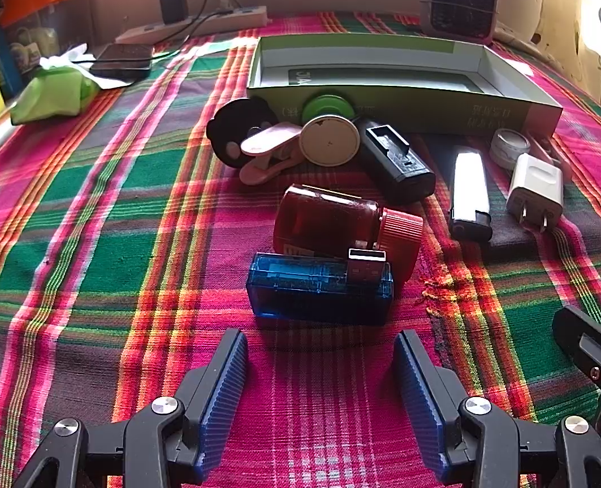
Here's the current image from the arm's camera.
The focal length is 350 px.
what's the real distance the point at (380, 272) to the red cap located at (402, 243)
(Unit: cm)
Close to 1.9 centimetres.
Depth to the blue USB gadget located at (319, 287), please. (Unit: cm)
Approximately 12.0 centimetres.
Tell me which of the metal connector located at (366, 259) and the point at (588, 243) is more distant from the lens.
The point at (588, 243) is the farther one.
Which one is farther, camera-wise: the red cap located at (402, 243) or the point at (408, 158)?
The point at (408, 158), it's more distant.
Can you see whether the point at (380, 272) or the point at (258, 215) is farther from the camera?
The farther one is the point at (258, 215).
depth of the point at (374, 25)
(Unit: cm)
Depth: 48.2 centimetres.
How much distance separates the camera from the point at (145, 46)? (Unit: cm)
Its depth is about 41.2 centimetres.
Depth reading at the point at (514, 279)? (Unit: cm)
Its depth is about 14.2 centimetres.
